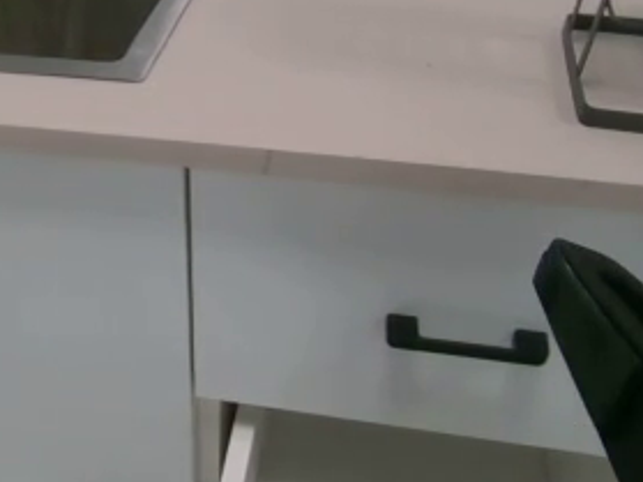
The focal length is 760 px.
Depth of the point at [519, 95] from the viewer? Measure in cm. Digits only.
51.2
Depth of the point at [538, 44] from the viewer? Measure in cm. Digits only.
58.3
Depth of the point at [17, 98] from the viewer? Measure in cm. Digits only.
46.0
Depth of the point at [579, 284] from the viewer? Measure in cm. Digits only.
12.7
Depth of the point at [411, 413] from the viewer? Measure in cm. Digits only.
57.1
